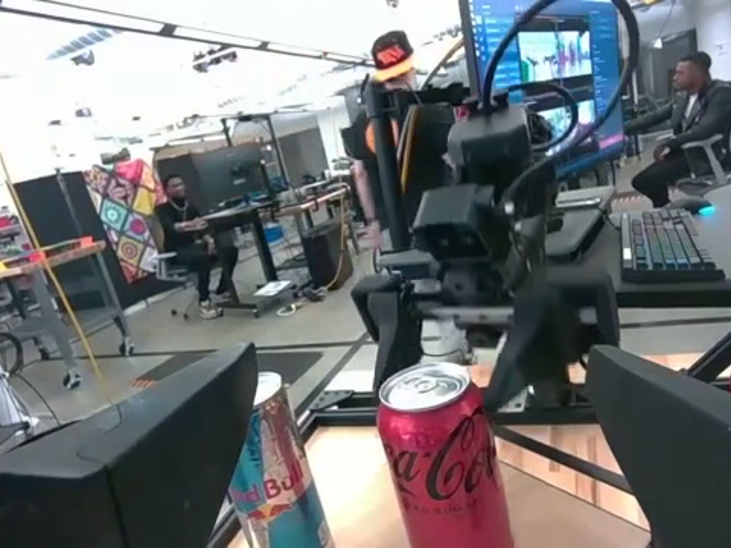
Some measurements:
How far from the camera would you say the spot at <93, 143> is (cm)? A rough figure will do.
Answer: 495 cm.
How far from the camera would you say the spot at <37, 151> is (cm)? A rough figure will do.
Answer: 466 cm.
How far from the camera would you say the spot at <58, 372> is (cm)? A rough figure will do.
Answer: 384 cm.
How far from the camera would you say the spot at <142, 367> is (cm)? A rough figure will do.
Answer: 369 cm.
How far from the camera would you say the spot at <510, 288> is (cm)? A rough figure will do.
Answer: 34 cm.
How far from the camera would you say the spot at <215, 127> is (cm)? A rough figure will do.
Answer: 533 cm.
